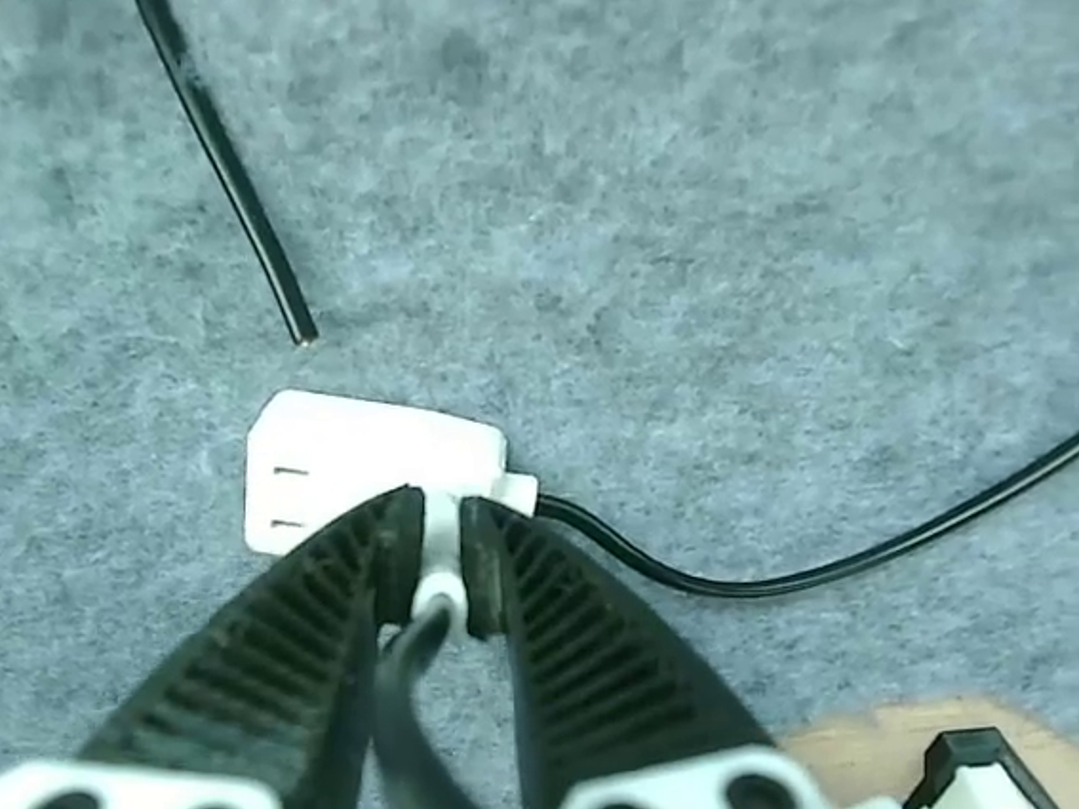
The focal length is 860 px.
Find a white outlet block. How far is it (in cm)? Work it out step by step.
Location: (366, 446)
Endpoints: (246, 473), (505, 473)
Size in the image = 505 − 246 = 259 px
Physical size ≈ 5.0 cm
Distance = focal length × physical size / size in the image = 860 × 5.0 / 259 = 16.6 cm
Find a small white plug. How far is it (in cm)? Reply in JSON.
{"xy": [436, 570], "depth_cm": 12.1}
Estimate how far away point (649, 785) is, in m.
0.076
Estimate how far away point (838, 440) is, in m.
0.173
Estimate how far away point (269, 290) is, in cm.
16.9
